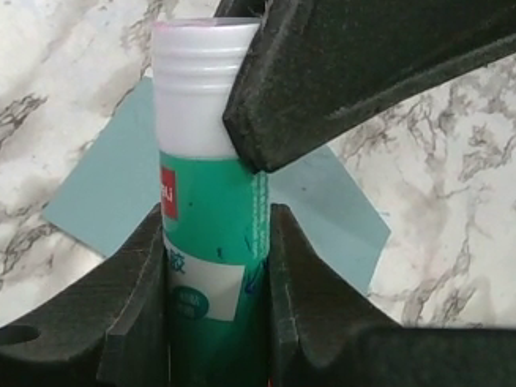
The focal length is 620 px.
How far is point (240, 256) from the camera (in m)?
0.11
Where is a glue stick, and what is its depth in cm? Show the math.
Location: (213, 202)
Edges: (164, 241), (269, 235)
Apparent size = sqrt((269 - 164)^2 + (241 - 235)^2) = 105 px
True size: about 1.9 cm
Depth = focal length * true size / apparent size = 620 * 1.9 / 105 = 11.2 cm
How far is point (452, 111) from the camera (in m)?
0.56
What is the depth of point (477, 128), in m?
0.57
